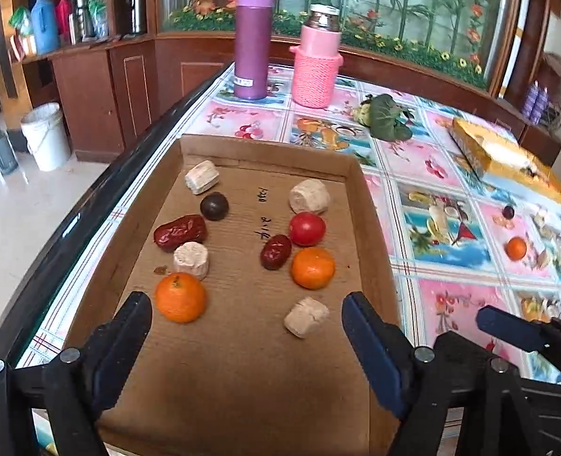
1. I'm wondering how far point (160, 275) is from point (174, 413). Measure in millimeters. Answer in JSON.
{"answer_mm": 111}
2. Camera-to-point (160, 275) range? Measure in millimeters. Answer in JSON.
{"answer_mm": 217}
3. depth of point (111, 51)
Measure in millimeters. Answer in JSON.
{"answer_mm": 1016}
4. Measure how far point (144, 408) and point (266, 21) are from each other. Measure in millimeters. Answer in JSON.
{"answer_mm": 531}
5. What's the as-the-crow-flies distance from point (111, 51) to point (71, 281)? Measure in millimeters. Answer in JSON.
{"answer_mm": 1358}
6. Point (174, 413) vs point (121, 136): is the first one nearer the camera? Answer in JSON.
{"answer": true}
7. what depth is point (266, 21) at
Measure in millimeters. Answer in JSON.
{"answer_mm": 394}
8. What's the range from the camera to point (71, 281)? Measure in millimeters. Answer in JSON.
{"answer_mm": 198}
